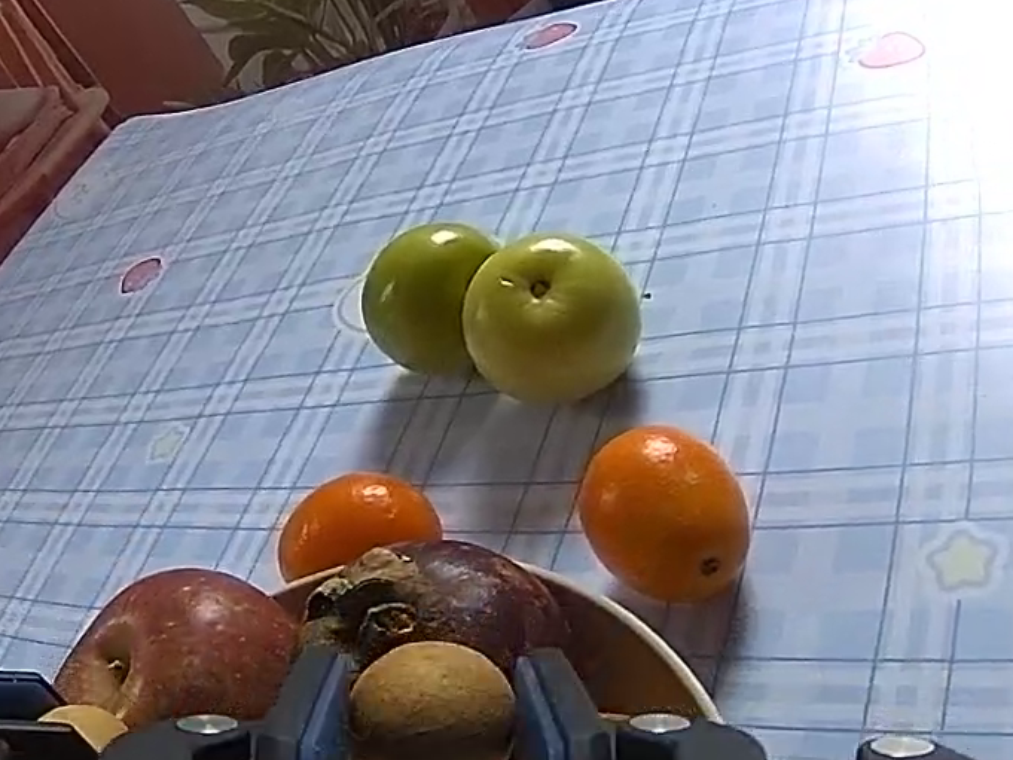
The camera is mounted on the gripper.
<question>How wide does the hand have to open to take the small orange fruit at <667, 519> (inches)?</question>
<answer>Approximately 1.4 inches.</answer>
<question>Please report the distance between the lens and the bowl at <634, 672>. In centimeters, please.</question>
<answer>Looks like 21.1 centimeters.</answer>
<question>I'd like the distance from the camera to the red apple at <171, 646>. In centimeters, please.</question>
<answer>The red apple at <171, 646> sits about 22.8 centimeters away.</answer>
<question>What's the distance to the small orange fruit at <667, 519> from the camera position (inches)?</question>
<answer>Looks like 9.1 inches.</answer>
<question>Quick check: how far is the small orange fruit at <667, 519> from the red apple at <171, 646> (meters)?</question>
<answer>The distance is about 0.108 meters.</answer>
